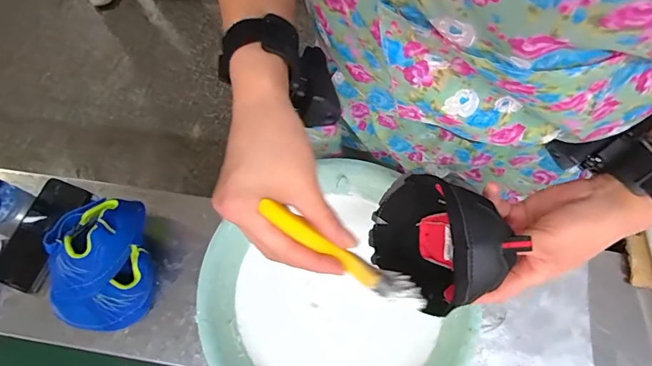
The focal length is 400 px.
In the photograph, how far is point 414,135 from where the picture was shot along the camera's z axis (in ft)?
1.33

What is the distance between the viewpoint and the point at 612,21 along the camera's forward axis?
6.12 inches

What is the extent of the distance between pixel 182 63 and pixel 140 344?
1.28m

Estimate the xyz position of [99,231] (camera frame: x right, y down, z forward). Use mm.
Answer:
(-272, 59, 478)

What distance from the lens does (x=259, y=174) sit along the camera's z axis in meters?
0.25

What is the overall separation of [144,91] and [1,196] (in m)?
1.03

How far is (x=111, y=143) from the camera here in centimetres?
139.9

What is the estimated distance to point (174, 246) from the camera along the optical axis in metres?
0.60

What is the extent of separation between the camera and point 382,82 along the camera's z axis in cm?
29.5

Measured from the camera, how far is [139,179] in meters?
1.36

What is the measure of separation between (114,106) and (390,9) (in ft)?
5.02

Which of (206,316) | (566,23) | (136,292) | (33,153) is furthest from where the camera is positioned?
(33,153)

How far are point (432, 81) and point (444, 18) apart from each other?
73mm

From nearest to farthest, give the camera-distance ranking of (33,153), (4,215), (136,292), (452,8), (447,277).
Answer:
1. (452,8)
2. (447,277)
3. (136,292)
4. (4,215)
5. (33,153)

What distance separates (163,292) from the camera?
57.0cm

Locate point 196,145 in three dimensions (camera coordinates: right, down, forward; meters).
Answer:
(-0.468, -0.135, 1.436)

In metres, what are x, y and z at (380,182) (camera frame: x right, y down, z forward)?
(0.065, 0.000, 0.475)

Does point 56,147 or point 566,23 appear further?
point 56,147

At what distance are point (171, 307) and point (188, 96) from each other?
1.11m

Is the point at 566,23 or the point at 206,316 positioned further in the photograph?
the point at 206,316

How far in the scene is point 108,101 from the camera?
1494 millimetres

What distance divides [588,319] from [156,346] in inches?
22.85

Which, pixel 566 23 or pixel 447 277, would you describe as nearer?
pixel 566 23
